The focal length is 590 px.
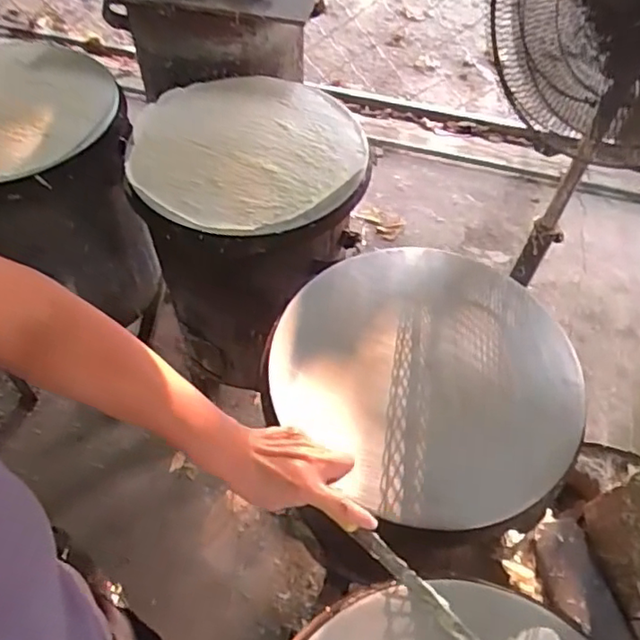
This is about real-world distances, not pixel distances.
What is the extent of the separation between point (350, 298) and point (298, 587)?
86.0 cm

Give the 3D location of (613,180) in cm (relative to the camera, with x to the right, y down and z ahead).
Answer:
(112.8, -53.6, 226.0)

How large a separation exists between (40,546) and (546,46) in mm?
1065

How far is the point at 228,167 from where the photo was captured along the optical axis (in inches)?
39.16

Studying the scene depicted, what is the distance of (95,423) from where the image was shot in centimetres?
164.3

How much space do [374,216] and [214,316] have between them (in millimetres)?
1086

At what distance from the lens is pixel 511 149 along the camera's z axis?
2.325 meters

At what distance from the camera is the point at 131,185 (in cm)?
96.3

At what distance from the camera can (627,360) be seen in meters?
1.709

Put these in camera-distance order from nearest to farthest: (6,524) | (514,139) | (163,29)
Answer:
(6,524), (163,29), (514,139)

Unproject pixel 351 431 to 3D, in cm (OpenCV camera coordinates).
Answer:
(3.9, 13.5, 71.3)

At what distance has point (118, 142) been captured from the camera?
118.7cm

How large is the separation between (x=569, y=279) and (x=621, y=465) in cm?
87.3

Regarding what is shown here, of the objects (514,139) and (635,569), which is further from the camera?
(514,139)

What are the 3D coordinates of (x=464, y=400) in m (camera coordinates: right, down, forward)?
(0.183, 0.101, 0.743)

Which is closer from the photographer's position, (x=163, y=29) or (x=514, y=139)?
(x=163, y=29)

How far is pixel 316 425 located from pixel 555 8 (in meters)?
0.739

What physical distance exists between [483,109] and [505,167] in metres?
0.511

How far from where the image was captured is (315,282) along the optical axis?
818mm

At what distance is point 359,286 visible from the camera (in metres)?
0.831

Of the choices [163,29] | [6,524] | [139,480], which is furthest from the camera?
[139,480]

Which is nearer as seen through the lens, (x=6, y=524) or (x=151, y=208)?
(x=6, y=524)

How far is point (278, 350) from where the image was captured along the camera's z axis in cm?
76.4
